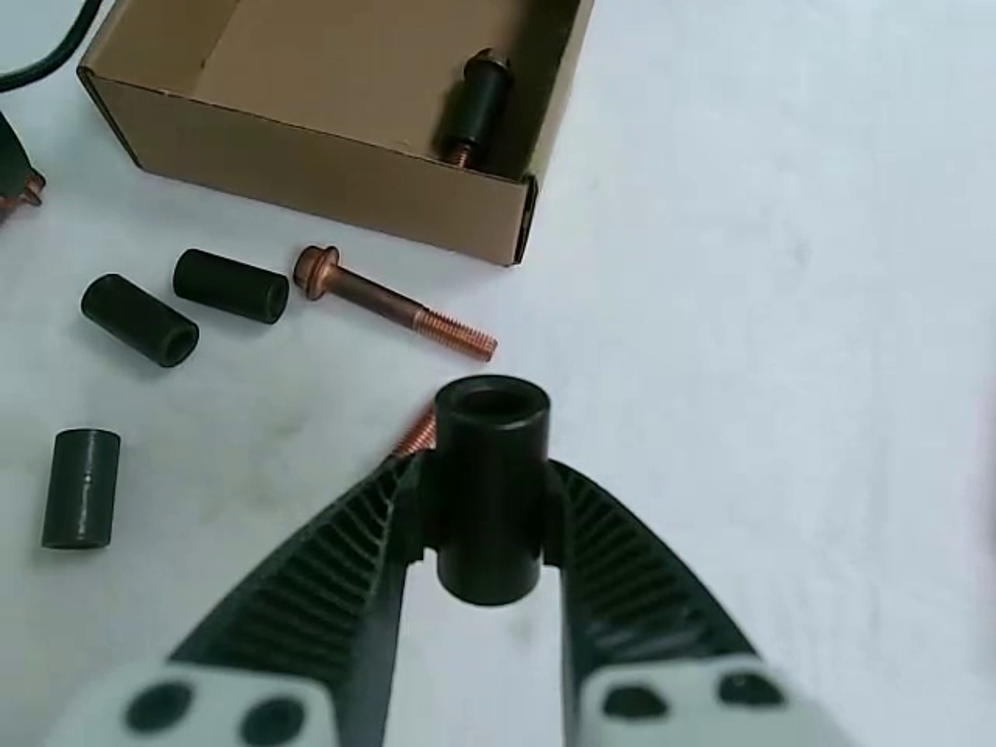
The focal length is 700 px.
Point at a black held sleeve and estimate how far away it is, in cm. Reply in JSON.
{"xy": [494, 438], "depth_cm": 11.9}
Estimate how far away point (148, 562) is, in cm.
21.8
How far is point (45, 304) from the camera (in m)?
0.246
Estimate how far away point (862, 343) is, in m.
0.266
